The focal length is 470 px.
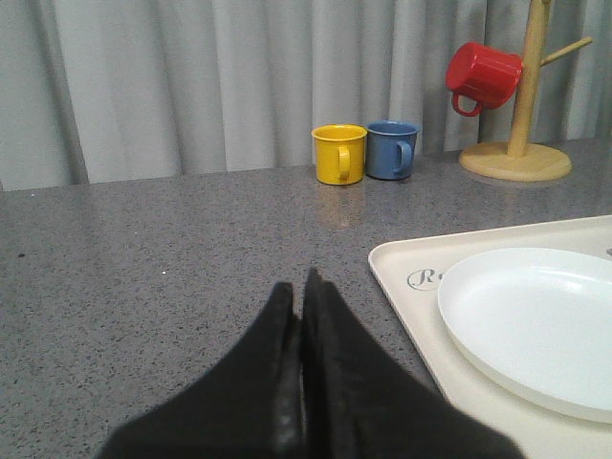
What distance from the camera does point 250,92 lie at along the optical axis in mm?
678

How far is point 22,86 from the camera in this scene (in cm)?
62.6

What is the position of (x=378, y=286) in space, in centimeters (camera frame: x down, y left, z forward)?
(7.0, -6.4, 42.1)

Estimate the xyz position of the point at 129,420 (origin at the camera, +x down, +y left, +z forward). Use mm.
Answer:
(133, 111, 297)

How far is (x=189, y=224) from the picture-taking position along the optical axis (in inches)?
21.83

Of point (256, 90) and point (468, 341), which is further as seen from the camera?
point (256, 90)

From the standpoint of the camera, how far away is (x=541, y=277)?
0.41 m

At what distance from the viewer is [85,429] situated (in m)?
0.29

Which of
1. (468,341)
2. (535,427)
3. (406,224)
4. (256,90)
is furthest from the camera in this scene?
(256,90)

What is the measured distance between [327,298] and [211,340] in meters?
0.28

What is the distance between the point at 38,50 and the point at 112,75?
95mm

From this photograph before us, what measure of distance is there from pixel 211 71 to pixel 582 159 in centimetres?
57.0

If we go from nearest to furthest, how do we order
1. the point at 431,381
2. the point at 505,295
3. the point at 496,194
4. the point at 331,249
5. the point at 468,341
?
the point at 431,381
the point at 468,341
the point at 505,295
the point at 331,249
the point at 496,194

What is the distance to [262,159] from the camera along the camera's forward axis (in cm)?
72.3

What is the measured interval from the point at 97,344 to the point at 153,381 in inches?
2.70

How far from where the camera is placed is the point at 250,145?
2.331 feet

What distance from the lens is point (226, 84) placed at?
0.67m

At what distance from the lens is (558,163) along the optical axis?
66.8 cm

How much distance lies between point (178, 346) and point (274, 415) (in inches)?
12.52

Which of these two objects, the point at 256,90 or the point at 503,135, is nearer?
the point at 256,90

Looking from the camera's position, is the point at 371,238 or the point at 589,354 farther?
the point at 371,238

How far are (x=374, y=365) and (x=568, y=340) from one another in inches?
12.87

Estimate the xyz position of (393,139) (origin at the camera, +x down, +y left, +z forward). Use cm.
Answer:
(-9.3, -11.7, 63.1)
